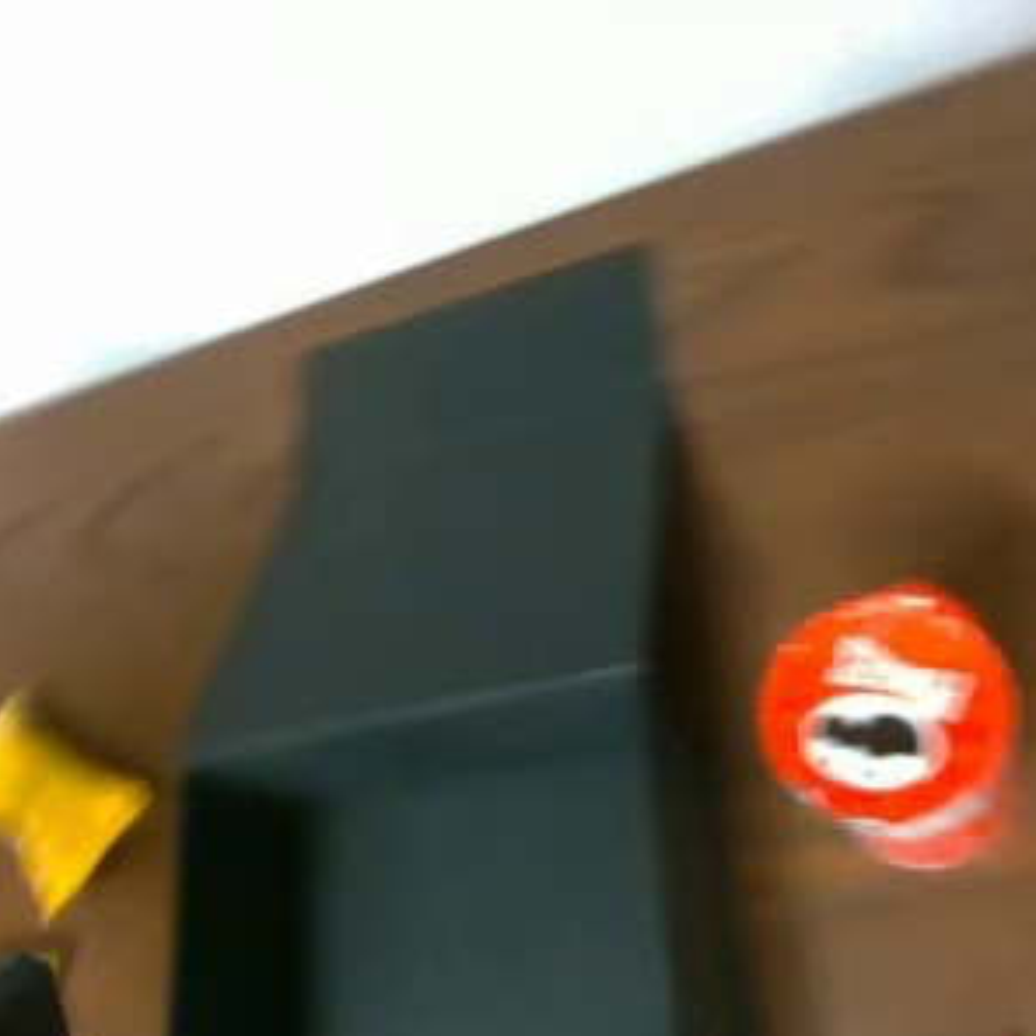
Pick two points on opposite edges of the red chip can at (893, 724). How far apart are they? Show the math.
Physical size ≈ 7.4 cm
Edge pixels: (761, 724), (1016, 724)
Size in the image = 1016 - 761 = 255 px
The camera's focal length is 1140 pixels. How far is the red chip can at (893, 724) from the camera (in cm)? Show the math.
Depth = focal length × physical size / size in the image = 1140 × 7.4 / 255 = 33.1 cm
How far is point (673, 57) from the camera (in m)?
0.51
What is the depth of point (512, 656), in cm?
41.0
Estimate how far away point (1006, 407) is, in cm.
45.1
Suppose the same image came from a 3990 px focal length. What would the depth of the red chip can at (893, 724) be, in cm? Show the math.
Depth = focal length × physical size / size in the image = 3990 × 7.4 / 255 = 115.8 cm
